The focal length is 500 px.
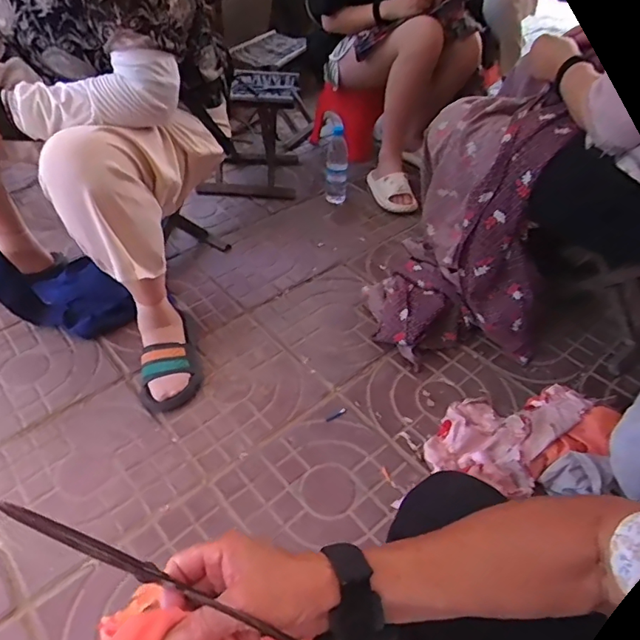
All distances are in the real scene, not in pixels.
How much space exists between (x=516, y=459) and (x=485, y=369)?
0.255 metres

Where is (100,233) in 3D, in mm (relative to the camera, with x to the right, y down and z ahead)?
(-347, -136, 789)

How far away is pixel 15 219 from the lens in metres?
1.182

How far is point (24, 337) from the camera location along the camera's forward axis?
1158 mm

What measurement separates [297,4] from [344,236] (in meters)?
0.920

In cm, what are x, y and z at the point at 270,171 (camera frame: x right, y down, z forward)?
(-16.5, -49.4, 165.5)

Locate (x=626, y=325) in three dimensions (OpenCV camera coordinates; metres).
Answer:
(0.727, 0.013, 1.184)

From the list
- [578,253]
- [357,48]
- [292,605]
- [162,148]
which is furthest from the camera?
[357,48]

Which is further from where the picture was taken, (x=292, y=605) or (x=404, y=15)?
(x=404, y=15)

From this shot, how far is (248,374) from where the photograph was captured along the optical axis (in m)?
1.101

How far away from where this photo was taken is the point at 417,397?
1.015 meters

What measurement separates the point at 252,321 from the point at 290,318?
9.3cm

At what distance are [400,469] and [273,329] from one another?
45.1 centimetres

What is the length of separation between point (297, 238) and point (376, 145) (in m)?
0.517

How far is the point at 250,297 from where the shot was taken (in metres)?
1.285

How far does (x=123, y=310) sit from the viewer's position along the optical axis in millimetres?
1156

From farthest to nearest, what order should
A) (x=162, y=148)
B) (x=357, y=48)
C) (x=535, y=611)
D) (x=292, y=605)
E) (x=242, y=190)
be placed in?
(x=242, y=190) → (x=357, y=48) → (x=162, y=148) → (x=535, y=611) → (x=292, y=605)

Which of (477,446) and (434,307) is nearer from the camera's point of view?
(477,446)

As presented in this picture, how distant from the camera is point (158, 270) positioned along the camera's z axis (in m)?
0.919

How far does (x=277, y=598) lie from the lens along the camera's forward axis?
30.8 centimetres

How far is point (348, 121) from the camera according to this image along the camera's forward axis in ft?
5.595

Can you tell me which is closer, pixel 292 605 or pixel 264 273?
pixel 292 605

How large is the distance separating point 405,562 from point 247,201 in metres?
1.364
